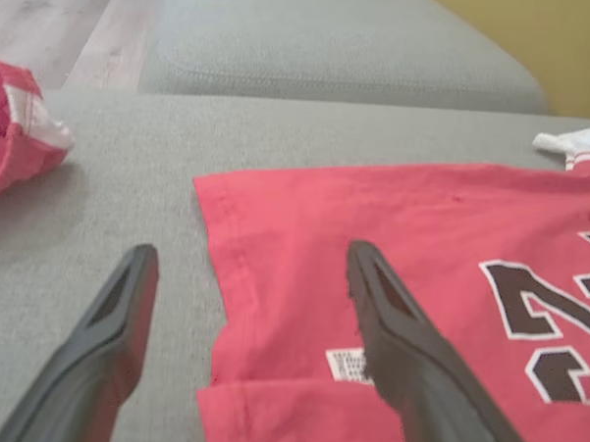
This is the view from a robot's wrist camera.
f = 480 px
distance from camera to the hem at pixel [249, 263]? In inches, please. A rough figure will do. 9
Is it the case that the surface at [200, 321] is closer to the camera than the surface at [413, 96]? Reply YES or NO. YES
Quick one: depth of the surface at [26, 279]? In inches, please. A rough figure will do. 9
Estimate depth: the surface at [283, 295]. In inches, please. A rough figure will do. 8
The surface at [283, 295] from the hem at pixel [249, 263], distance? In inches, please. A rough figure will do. 1
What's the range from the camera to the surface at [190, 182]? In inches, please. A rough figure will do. 12
